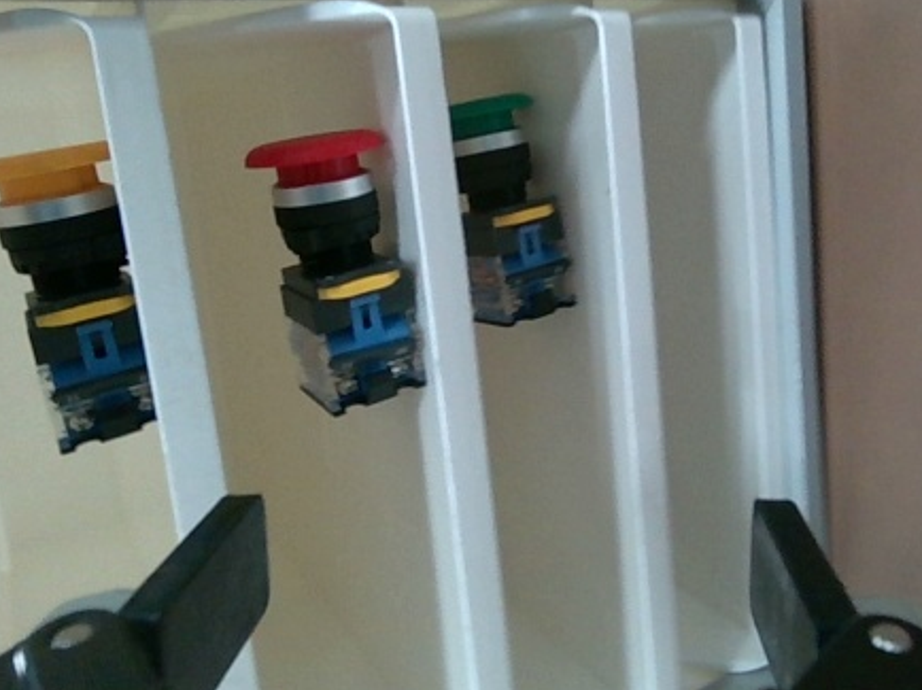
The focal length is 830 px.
**Am I supposed to move up or down in my camera frame to point at the red button at pixel (338, 264)?**
up

**To aim straight at the open drawer at pixel (576, 355), how far up or down in the gripper's own frame should the gripper travel?**
0.9 cm up

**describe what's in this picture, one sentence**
Three push-button switches with orange, red and green mushroom heads sit in separate compartments of a pale divided tray, with two black gripper fingers in the foreground.

**In order to align with the open drawer at pixel (576, 355), should the arm translate left or right?**
right

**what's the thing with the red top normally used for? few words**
Stopping or switching machinery

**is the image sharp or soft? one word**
Soft

**Would the tool's pointing direction hit within 3 cm of the green button at pixel (506, 211)? Return a boolean.**
false

